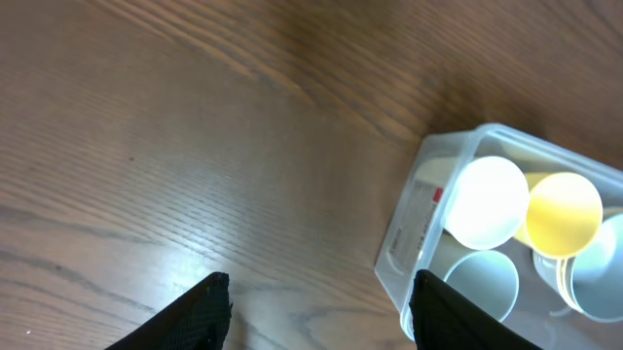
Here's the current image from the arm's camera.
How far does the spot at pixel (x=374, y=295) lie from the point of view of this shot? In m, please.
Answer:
0.353
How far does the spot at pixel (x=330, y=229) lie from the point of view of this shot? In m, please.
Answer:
0.333
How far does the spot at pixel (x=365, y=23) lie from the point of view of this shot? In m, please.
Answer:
0.307
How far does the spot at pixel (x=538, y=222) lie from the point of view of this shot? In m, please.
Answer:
0.283
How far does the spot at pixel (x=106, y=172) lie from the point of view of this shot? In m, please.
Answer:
0.286
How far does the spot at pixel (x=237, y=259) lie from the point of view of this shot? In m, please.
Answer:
0.320
